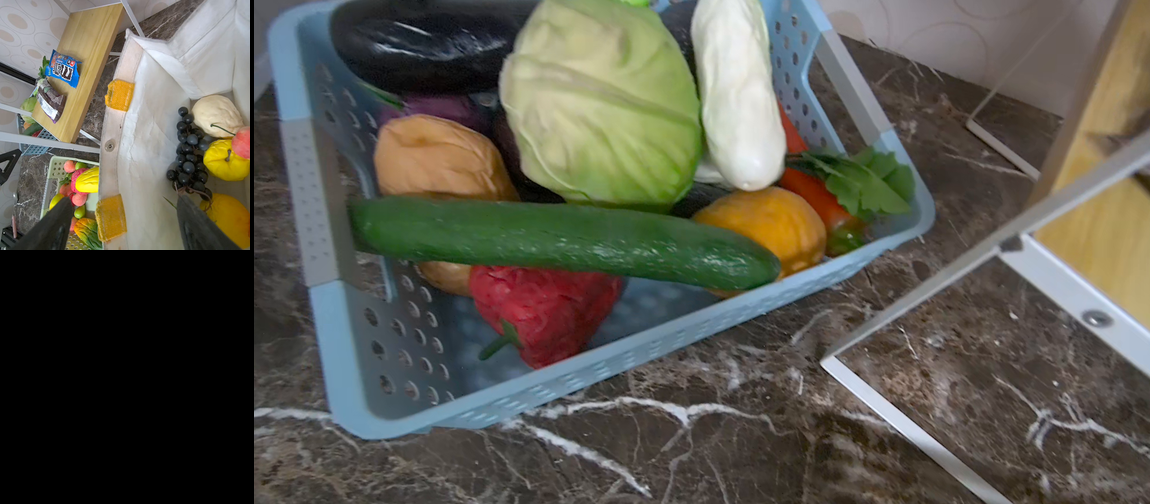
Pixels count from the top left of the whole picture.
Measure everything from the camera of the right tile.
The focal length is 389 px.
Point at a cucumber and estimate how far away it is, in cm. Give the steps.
Pixel: (559, 241)
Endpoints: (349, 219), (777, 259)
Size in pixels = √((777 − 349)² + (259 − 219)²) = 430 px
Real size ≈ 19.5 cm
Depth = focal length × real size / size in pixels = 389 × 19.5 / 430 = 17.6 cm
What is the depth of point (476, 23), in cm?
20.1
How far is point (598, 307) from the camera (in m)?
0.228
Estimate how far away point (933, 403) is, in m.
0.282
